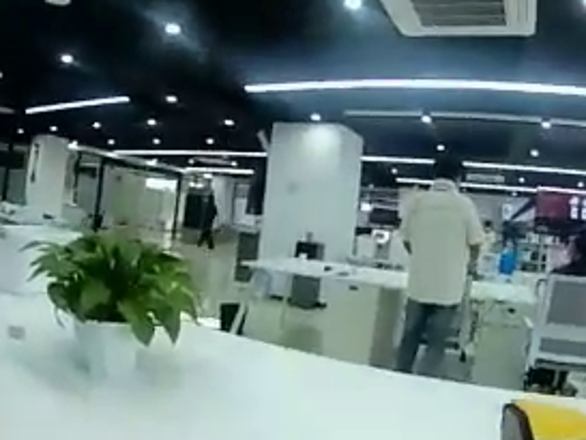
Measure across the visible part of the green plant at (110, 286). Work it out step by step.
Real size ~ 18.5 cm
Endpoints: (97, 321), (129, 239)
Size in pixels = sqrt((129 - 97)**2 + (321 - 239)**2) = 88 px
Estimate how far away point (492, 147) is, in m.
5.702
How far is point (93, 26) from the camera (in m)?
3.723
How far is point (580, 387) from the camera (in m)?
2.480
